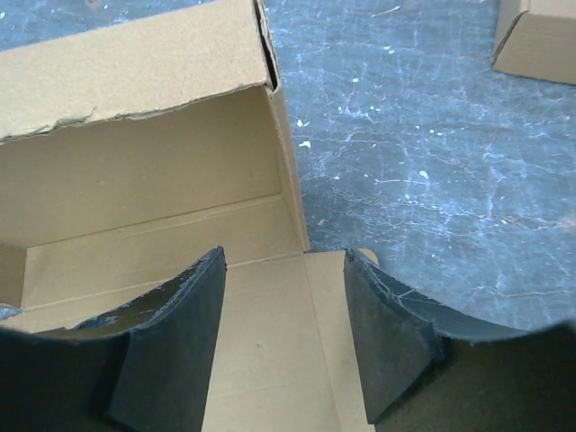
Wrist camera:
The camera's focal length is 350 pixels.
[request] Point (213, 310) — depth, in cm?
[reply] 12.2 centimetres
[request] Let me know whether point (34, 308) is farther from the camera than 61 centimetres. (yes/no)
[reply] no
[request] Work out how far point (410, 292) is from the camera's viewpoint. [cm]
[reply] 9.6 centimetres
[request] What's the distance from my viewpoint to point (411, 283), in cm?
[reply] 27.9 centimetres
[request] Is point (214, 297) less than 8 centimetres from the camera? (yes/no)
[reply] no
